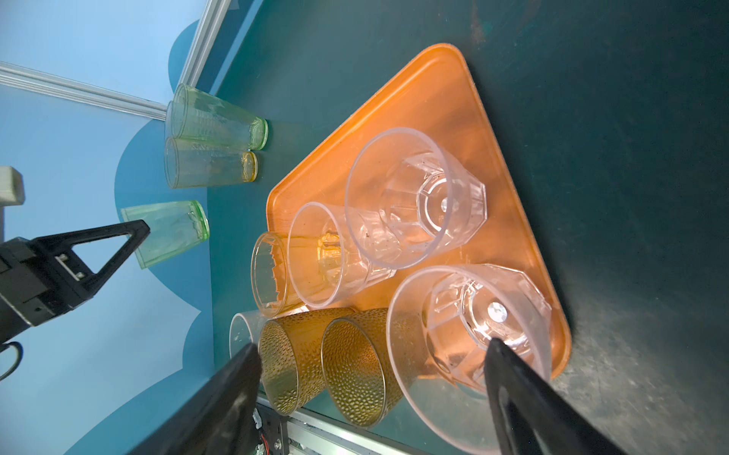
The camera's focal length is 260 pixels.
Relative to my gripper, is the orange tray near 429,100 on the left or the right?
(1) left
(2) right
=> 2
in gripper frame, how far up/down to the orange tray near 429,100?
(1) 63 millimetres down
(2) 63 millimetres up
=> 2
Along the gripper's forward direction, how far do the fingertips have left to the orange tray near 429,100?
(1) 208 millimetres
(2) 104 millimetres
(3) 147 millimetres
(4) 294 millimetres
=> 1
